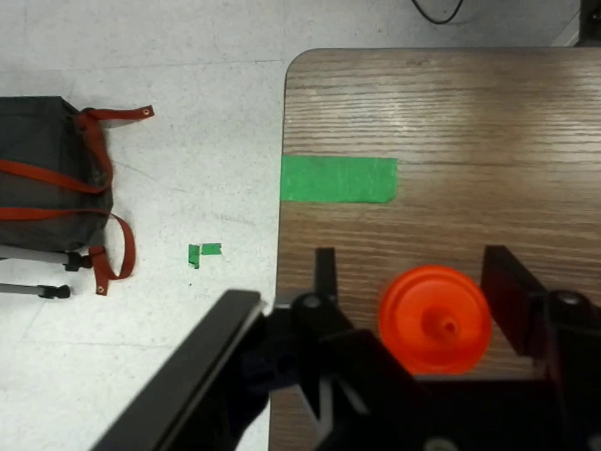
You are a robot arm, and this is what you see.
less depth (point <580, 252> vs the bottle at <434, 319>): the bottle at <434, 319>
point <355, 394> depth: 3.3 inches
distance camera to point <476, 203>: 8.9 inches
